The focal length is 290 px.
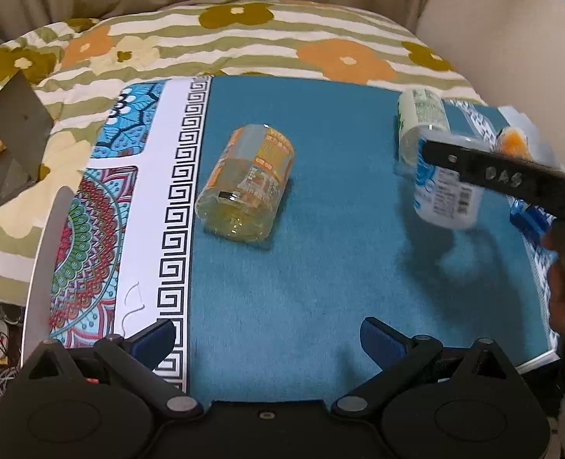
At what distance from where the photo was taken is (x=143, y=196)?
0.814 feet

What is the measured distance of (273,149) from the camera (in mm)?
216

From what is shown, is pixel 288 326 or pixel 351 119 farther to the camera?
pixel 351 119

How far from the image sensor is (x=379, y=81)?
2.284 ft

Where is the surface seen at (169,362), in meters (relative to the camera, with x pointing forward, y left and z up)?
(0.184, 0.083, -0.097)

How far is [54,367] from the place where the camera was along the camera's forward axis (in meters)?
0.067

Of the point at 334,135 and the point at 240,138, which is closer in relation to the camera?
the point at 240,138

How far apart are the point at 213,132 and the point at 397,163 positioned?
20.2 centimetres

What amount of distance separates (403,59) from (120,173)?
0.935m

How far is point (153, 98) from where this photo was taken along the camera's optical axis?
317 millimetres

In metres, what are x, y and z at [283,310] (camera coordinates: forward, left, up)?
(0.213, -0.001, -0.061)

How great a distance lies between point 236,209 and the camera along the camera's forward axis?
0.194 m

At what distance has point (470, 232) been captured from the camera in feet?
0.880

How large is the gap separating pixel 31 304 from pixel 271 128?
0.786 ft

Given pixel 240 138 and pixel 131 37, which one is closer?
pixel 240 138

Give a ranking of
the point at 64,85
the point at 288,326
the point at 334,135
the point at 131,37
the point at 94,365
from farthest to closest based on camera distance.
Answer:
1. the point at 131,37
2. the point at 64,85
3. the point at 334,135
4. the point at 288,326
5. the point at 94,365

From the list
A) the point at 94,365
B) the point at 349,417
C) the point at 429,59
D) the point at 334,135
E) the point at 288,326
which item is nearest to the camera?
the point at 349,417

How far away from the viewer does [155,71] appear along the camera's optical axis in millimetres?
661

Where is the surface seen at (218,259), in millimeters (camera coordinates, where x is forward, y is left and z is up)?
(227, 51, -24)

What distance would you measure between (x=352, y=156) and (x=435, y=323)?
0.609 ft

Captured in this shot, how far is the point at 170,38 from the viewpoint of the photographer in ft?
2.452

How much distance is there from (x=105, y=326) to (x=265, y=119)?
26.3 cm
